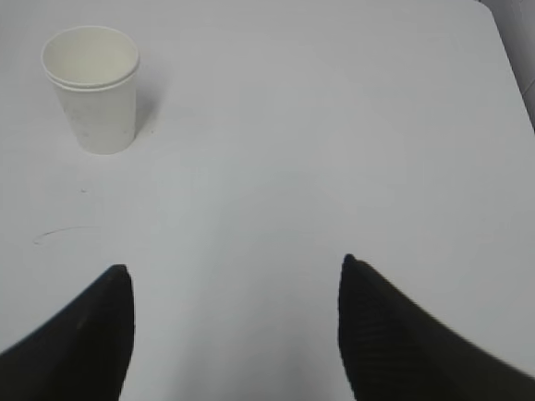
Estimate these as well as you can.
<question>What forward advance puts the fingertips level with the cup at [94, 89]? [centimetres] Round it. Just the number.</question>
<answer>24</answer>
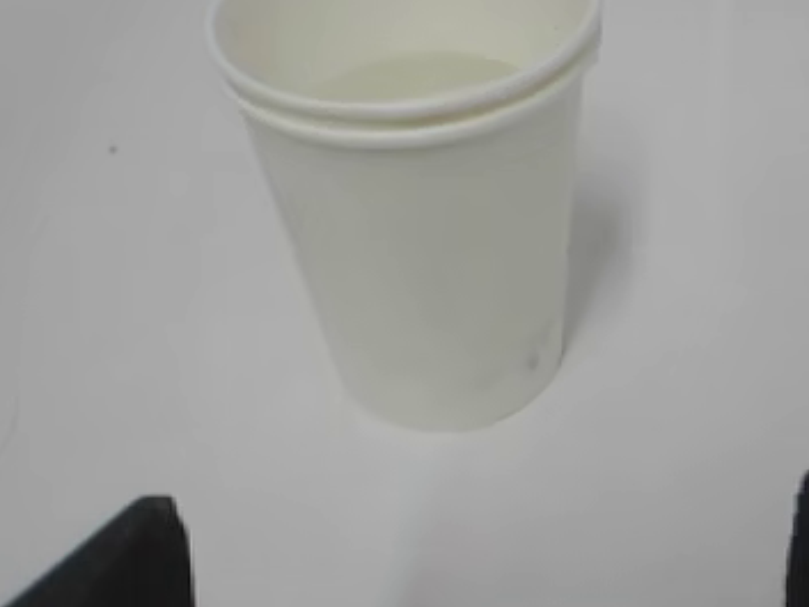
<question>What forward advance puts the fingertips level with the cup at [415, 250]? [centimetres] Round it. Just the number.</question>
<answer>9</answer>
